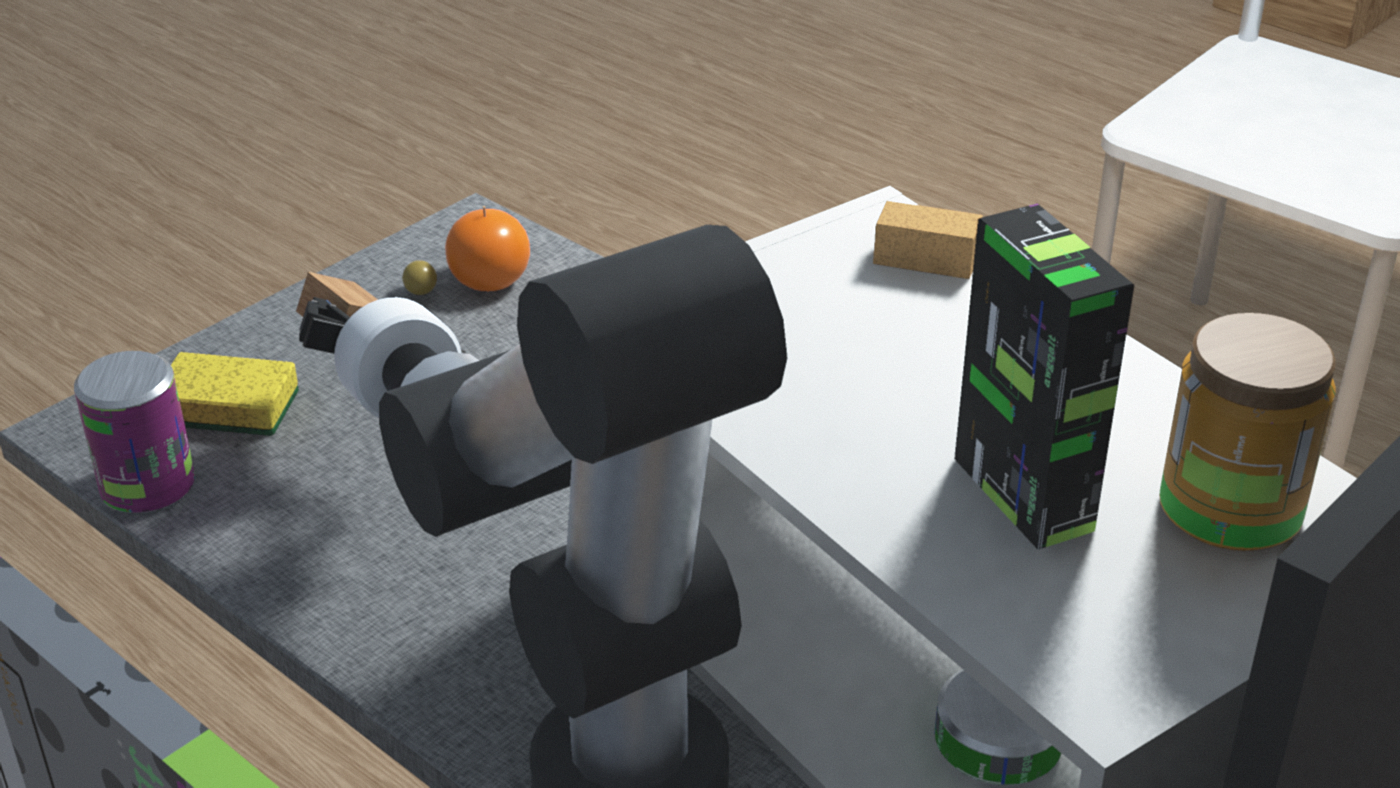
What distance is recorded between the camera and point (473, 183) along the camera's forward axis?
130.71 inches

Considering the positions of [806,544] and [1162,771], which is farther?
[806,544]

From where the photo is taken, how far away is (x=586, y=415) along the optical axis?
3.123 ft

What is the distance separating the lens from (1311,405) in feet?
3.384

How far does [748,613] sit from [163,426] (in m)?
0.471

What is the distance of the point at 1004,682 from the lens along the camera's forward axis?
100.2 cm

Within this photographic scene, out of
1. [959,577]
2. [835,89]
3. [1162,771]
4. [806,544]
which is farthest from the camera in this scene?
[835,89]

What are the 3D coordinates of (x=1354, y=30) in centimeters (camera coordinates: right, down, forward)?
(130.7, -72.6, 373.4)

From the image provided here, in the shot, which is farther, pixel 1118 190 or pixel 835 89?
pixel 835 89

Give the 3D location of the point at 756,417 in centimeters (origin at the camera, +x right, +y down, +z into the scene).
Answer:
(3.6, 1.5, 119.3)

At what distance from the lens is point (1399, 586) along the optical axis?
733mm

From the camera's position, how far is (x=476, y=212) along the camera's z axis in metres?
1.700

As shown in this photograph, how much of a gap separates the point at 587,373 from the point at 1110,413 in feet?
1.016

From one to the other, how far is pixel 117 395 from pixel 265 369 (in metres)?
0.182

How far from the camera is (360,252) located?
1.776m

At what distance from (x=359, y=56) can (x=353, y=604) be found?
2.529 metres

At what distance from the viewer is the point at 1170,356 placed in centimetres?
288.3
